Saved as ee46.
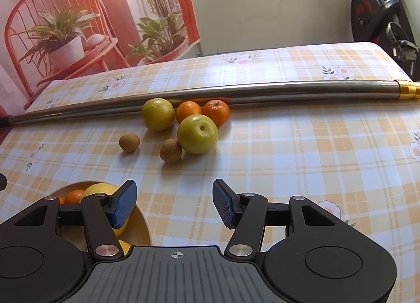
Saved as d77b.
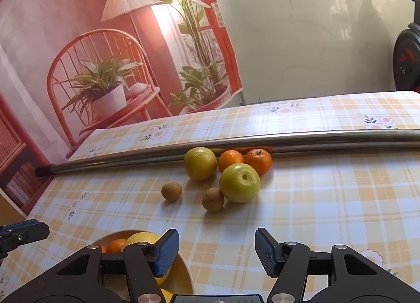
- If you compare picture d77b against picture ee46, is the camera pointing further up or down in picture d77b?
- up
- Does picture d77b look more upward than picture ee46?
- yes
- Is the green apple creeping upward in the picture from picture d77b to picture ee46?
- yes
